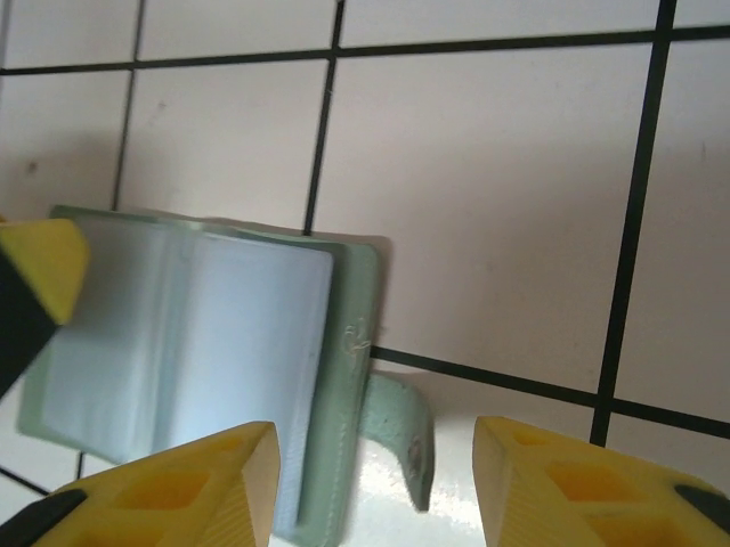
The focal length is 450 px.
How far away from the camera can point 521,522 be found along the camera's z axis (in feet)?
0.216

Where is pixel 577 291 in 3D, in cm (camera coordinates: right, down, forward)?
(6.0, 0.4, 12.5)

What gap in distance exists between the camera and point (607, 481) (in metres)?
0.069

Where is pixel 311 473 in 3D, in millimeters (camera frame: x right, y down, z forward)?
(-18, 66, 152)

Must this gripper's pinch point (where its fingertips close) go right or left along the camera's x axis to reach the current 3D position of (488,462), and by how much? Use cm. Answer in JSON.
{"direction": "right", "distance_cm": 2.1}

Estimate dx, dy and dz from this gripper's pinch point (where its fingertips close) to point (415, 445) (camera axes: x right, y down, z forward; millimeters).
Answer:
(14, 17, 45)

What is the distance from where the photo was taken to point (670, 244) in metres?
0.117

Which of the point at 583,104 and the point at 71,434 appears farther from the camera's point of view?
the point at 71,434

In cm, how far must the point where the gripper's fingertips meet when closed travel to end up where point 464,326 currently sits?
5.6

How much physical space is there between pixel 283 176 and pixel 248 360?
6.9cm

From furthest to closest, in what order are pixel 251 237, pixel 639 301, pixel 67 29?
pixel 67 29
pixel 251 237
pixel 639 301

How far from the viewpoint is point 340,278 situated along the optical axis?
150 millimetres

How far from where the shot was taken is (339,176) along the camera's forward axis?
156 millimetres

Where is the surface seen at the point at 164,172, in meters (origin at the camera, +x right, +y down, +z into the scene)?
(-0.083, -0.044, 0.187)

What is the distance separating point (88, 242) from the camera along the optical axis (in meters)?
0.204

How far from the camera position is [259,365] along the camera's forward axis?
16.3 centimetres

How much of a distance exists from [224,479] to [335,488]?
9.0 centimetres

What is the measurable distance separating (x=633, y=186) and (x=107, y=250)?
20.3cm

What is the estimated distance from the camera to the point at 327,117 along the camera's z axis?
0.158 metres

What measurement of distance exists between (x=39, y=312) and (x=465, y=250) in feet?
0.435

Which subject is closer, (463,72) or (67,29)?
(463,72)

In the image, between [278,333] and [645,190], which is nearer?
[645,190]

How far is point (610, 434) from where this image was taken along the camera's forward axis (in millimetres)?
121

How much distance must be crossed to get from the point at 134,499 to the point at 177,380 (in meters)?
0.122

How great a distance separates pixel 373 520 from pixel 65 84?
0.236 metres

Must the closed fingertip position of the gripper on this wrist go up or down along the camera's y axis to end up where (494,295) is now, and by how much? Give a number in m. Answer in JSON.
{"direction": "up", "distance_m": 0.029}

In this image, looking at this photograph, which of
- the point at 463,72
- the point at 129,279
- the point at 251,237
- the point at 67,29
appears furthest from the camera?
the point at 67,29
